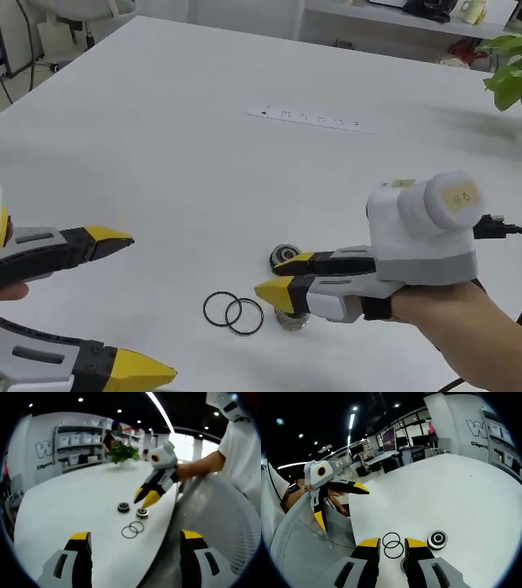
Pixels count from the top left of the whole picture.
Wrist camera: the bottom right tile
Q: What's the range from the camera to the surface at (398,497), in centimetres?
A: 32.0 cm
Q: Which is closer to the camera if you compare the surface at (400,530) and the surface at (356,525)?
A: the surface at (400,530)
Q: Find the depth of the surface at (404,489). I need it in centimetres.
A: 36.1 cm
Q: The surface at (341,441) is how far from the camera, in centimetres?
A: 347.9 cm
